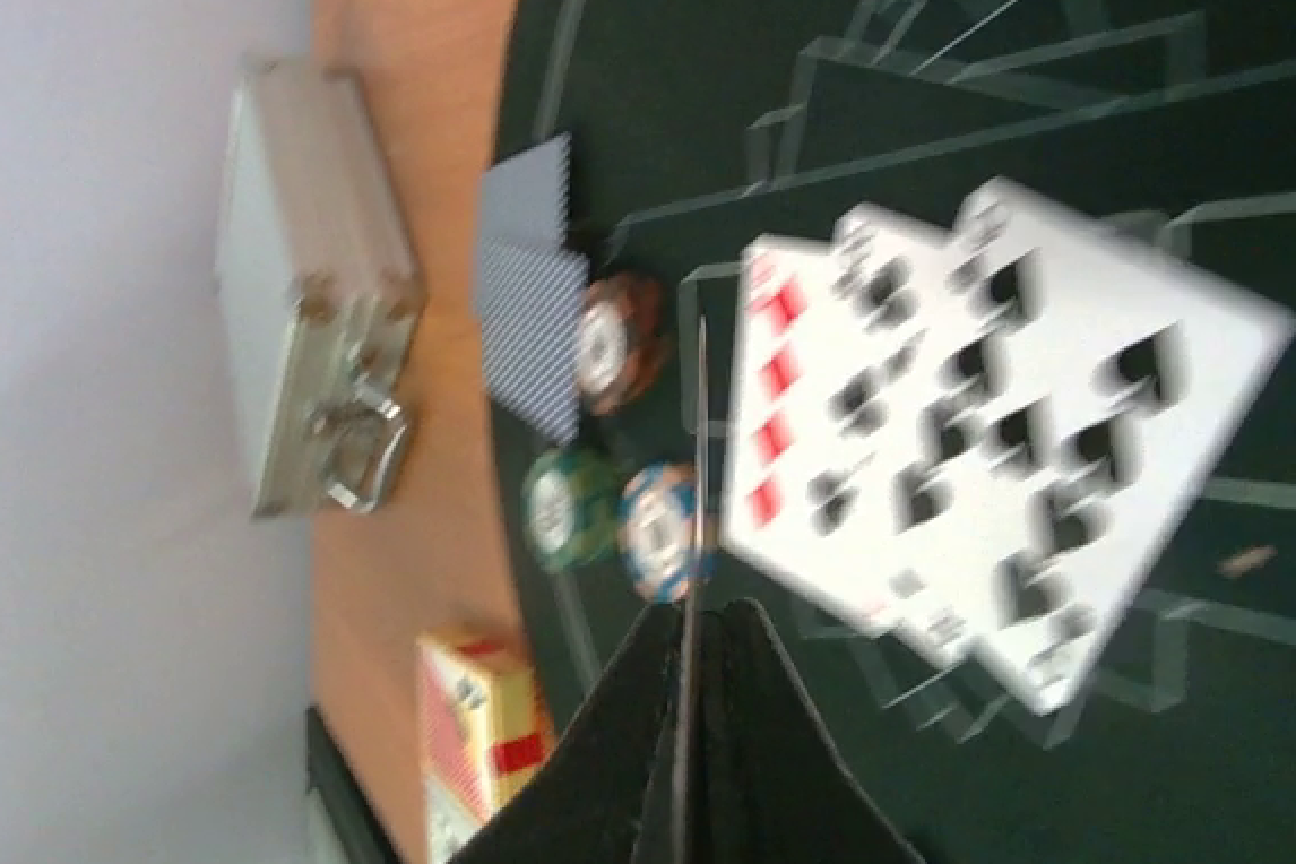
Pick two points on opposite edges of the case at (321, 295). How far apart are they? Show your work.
Real size ≈ 26.7 cm
Edge pixels: (311, 61), (330, 500)
Size in the image = √((330 − 311)² + (500 − 61)²) = 439 px
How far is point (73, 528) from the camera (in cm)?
64.4
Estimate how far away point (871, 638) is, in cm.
20.6
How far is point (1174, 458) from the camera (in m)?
0.148
